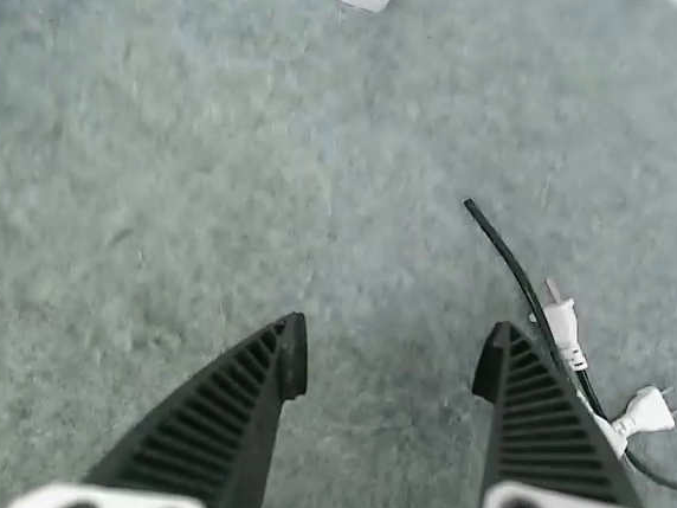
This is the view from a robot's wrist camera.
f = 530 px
Looking at the surface at (52, 94) and the surface at (574, 180), the camera sits closer to the surface at (52, 94).
Between the surface at (572, 428) and the surface at (76, 403), the distance is 0.213 m.
The depth of the surface at (572, 428) is 0.091 m.
The photo places the surface at (470, 140) at a depth of 0.330 m.
Going straight from the surface at (574, 180) to the surface at (311, 371) covers 0.212 m.
Seen from the camera, the surface at (311, 371) lies at a depth of 0.266 m.
The camera's distance to the surface at (76, 403) comes out to 0.236 m.
The camera sees the surface at (37, 155) at a depth of 0.259 m.
